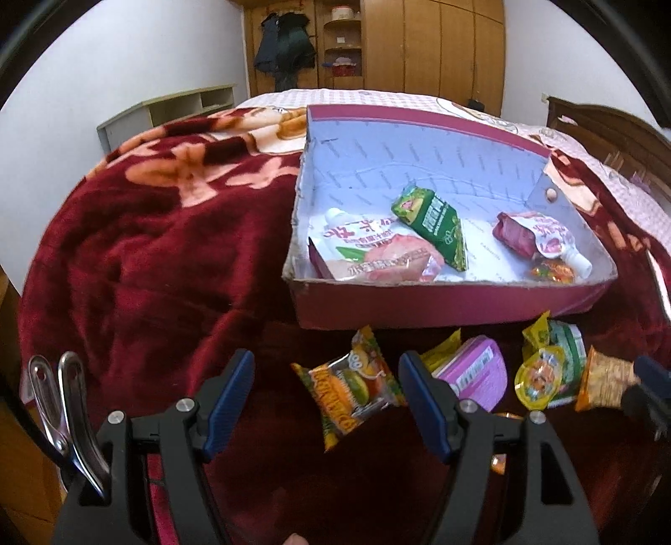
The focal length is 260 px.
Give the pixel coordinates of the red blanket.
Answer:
(147, 252)

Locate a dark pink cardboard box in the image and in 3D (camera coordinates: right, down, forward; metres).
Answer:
(420,302), at (0.049, 0.008, 0.124)

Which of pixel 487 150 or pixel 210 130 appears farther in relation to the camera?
pixel 210 130

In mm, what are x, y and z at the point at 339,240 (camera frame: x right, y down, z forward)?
(9, -27, 151)

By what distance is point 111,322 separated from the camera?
0.150 metres

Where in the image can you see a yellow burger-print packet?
(357, 386)

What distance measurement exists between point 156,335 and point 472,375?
7.77 inches

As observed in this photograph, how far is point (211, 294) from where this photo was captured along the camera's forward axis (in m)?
0.166

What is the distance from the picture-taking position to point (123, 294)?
15.6 centimetres

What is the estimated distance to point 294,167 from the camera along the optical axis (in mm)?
282

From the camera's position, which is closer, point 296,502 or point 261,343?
point 296,502

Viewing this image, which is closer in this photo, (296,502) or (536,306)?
(296,502)

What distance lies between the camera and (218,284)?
0.170 metres

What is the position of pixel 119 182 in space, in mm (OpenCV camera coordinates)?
(-230, -117, 201)

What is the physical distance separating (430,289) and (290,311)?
8.8cm

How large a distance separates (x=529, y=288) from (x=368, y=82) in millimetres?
2846

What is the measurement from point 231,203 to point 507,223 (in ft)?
0.837

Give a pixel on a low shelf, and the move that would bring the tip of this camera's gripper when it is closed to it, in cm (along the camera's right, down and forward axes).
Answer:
(168, 109), offset (-89.0, -105.0, 86.8)

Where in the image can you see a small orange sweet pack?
(550, 268)

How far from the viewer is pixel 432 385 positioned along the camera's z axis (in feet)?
0.273

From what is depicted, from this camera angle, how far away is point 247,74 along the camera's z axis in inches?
90.44

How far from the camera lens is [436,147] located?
0.207 metres

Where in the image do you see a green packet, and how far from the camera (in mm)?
(436, 222), 168 mm
